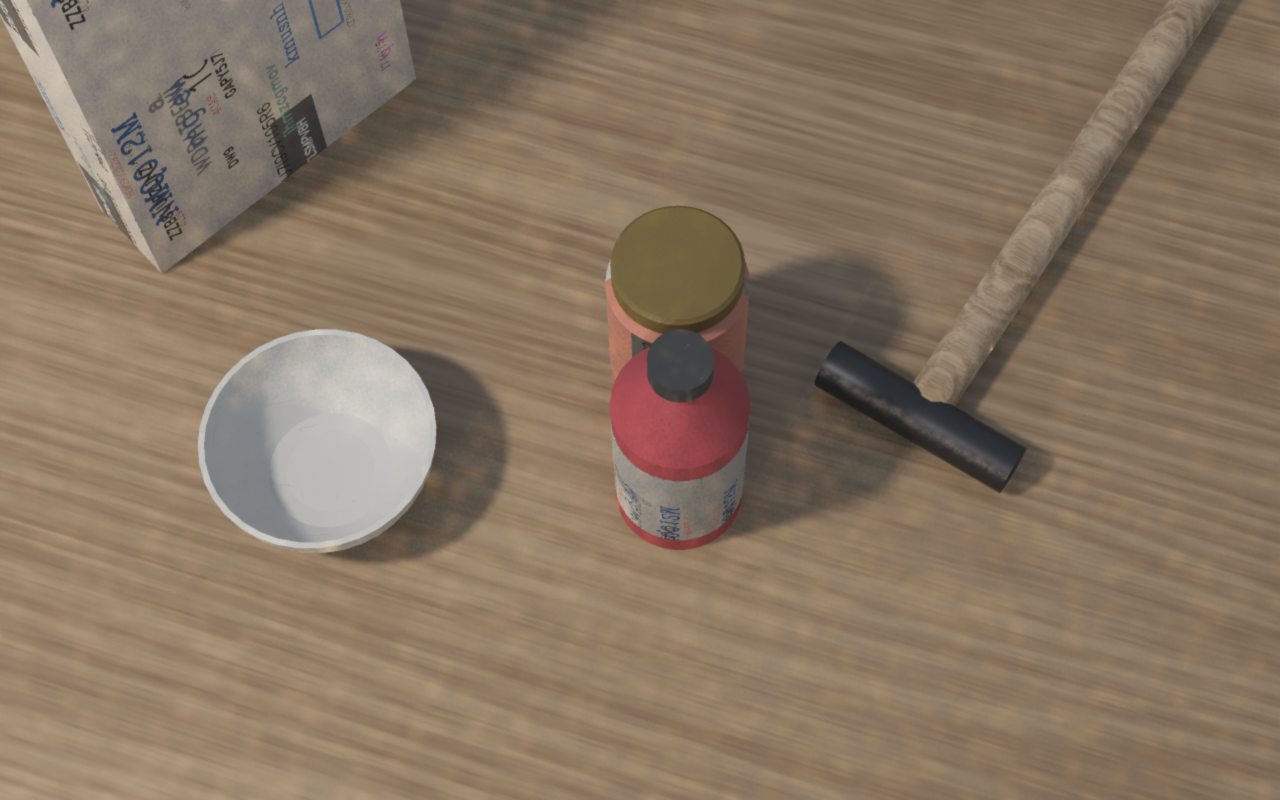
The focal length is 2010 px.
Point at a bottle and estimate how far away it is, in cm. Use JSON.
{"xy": [679, 441], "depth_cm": 91.2}
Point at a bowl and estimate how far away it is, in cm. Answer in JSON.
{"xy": [317, 440], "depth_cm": 104.3}
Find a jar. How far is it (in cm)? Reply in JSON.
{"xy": [676, 284], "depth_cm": 94.9}
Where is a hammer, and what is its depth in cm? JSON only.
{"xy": [1013, 274], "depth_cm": 105.3}
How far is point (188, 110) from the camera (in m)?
1.000
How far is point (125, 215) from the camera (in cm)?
105.0
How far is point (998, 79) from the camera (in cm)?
113.2
